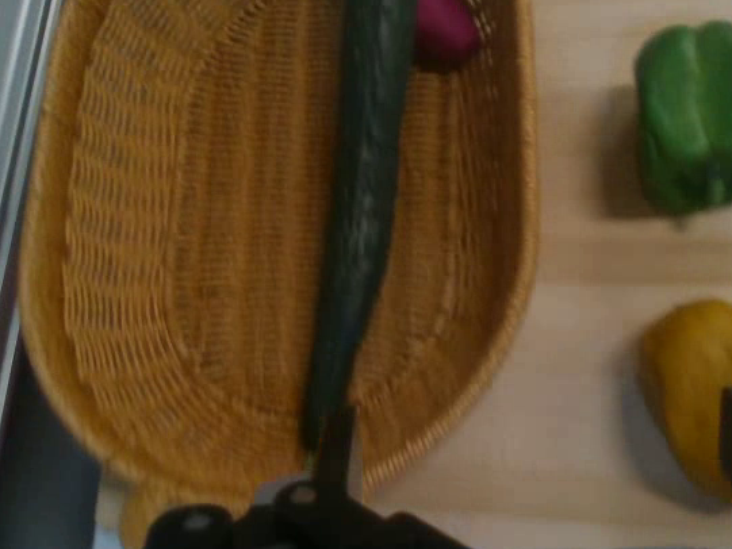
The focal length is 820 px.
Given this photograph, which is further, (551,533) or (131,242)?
(131,242)

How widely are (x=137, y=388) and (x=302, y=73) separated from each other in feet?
0.687

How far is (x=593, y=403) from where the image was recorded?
0.412 metres

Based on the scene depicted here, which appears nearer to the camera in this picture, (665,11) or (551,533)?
(551,533)

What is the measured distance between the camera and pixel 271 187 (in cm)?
48.1

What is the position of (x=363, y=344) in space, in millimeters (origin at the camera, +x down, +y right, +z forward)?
(37, -1, 437)

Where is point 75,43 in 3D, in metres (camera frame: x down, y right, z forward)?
(-0.127, -0.160, 0.460)

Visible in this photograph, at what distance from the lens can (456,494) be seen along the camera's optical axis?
414 millimetres

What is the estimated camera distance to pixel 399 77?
16.54 inches

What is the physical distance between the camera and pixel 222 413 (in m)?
0.441

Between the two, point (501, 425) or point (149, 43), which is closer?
point (501, 425)

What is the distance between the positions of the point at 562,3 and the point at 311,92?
156 millimetres

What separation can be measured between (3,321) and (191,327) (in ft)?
0.413

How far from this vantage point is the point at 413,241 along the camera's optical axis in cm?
45.0

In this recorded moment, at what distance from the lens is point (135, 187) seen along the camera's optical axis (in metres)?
0.487

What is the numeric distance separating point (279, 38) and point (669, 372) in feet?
0.994

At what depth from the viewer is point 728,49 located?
1.275 feet

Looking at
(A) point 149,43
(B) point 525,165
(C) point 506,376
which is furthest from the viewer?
(A) point 149,43

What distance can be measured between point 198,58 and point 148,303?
159 millimetres

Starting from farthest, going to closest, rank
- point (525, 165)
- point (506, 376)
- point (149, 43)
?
point (149, 43) → point (506, 376) → point (525, 165)

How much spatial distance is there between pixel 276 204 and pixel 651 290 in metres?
0.213

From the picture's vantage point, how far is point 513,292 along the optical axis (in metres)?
0.361

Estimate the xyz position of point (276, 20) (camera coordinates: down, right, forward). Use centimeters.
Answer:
(-15.8, -5.5, 51.4)
